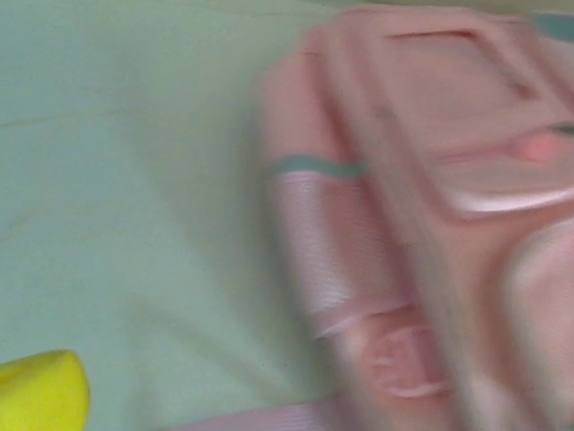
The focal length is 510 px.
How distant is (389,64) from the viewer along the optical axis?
310 millimetres

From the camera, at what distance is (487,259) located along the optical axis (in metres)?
0.249

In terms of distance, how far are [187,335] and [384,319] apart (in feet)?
0.355

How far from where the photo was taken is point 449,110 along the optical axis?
0.296 m

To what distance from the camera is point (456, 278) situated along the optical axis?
249mm

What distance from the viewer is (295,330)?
0.297 metres

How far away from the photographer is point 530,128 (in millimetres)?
293

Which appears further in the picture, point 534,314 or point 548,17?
point 548,17

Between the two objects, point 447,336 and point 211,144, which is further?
point 211,144

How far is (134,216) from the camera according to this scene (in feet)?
1.016

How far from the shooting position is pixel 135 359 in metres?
0.276

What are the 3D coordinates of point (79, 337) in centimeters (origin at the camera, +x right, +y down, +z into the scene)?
(-10.7, 6.3, 27.6)

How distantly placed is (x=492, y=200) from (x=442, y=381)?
9.6 centimetres

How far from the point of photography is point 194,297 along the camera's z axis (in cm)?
29.6

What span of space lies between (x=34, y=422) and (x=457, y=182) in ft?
0.756

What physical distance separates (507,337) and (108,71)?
0.981ft

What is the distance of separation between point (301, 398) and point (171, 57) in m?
0.248

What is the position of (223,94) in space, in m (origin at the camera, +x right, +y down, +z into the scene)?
(-0.045, -0.086, 0.362)

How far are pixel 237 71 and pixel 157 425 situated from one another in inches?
9.42

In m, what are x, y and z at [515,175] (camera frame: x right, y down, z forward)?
(0.128, -0.022, 0.272)
